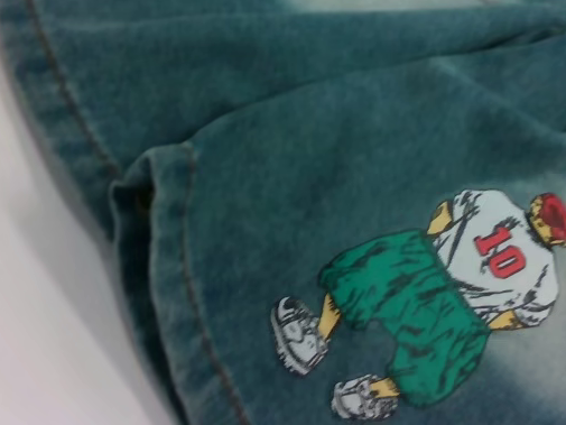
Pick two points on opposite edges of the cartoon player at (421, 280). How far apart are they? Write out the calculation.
Real size: about 5.5 cm
Edge pixels: (386, 236), (480, 356)
Apparent size = sqrt((480 - 386)^2 + (356 - 236)^2) = 152 px
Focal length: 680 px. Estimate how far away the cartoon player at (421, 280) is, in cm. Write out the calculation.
Depth = focal length * real size / apparent size = 680 * 5.5 / 152 = 24.6 cm
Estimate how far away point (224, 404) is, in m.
0.202
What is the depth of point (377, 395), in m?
0.225
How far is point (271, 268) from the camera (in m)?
0.230
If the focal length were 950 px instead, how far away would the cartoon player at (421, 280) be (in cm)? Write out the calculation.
Depth = focal length * real size / apparent size = 950 * 5.5 / 152 = 34.4 cm
